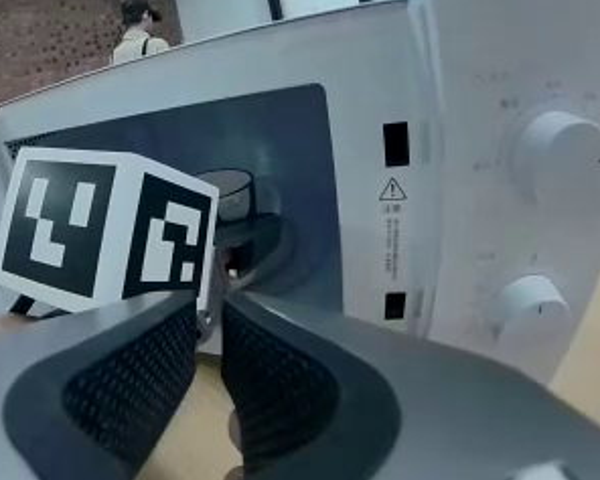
From where this photo was taken, how far away is the point at <270, 13>? A rough figure will do.
219 cm.
Please tell me the depth of the point at <126, 260> as seen from the camera. A rough figure will do.
10 cm.
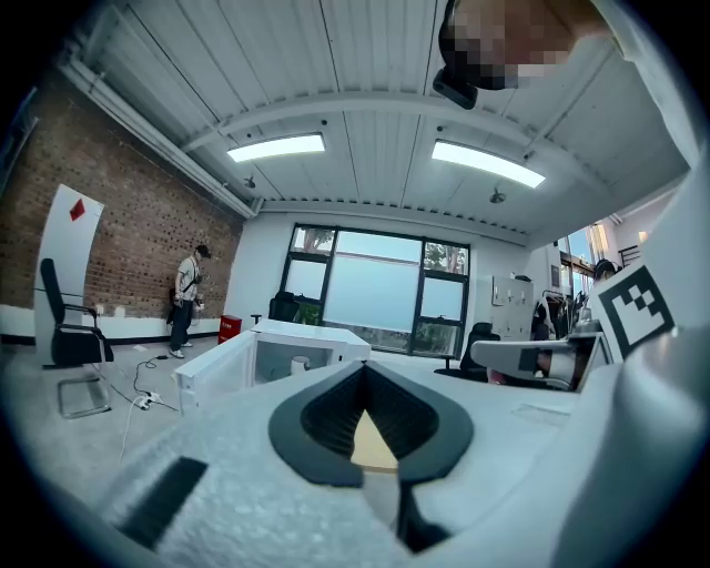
From where this photo was taken, how far away is the point at <498, 273>? A rough figure will do.
253 cm.
Please tell me the depth of the point at <464, 291> as seen from the camera. A rough figure will do.
278 cm.
